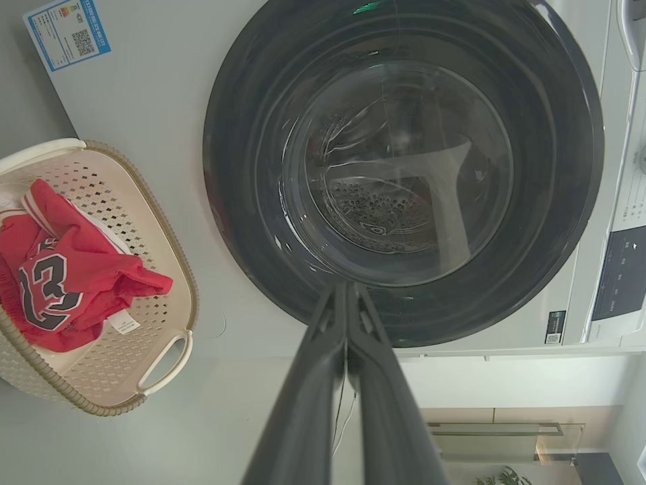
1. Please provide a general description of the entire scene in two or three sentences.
The photograph shows the front of a white washing machine with a large, dark, round door, and the view is turned on its side. A beige perforated basket holding a red garment with black and white lettering stands near the machine. The dark fingers of a gripper extend into view in front of the door, and part of a room is visible in the background.
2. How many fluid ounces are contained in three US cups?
Three US cups contain 24 US fluid ounces.
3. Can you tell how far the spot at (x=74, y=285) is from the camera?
Approximately 12.7 inches.
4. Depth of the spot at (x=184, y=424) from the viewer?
Approximately 25.6 inches.
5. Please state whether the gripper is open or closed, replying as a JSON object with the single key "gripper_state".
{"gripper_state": "closed"}
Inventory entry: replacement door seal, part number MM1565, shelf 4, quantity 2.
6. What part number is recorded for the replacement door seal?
The recorded part number is MM1565.
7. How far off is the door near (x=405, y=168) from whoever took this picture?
Approximately 17.5 inches.
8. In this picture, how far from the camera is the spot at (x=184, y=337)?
Approximately 18.6 inches.
